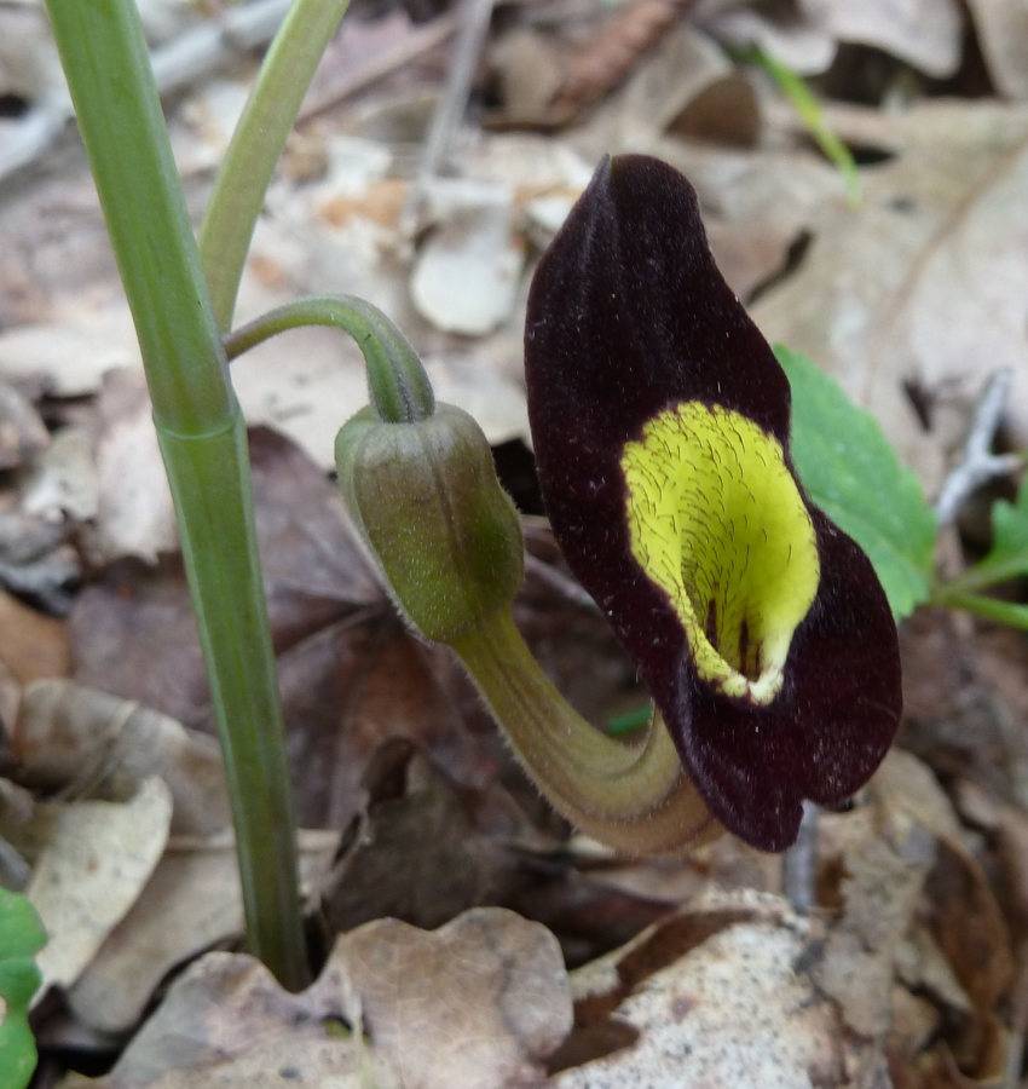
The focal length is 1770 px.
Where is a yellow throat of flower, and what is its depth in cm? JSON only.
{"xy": [722, 541], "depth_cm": 9.8}
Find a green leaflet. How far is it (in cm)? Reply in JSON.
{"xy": [861, 483], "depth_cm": 13.0}
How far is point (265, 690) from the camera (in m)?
0.100
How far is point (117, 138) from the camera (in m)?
0.085
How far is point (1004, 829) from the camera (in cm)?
13.5
